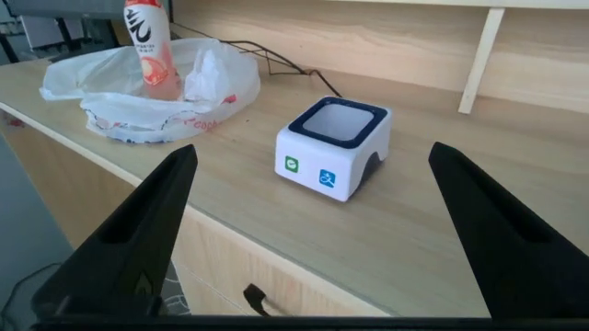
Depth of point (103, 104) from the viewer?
44.0 cm
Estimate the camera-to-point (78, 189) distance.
105.3 cm
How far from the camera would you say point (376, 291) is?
22.9 cm
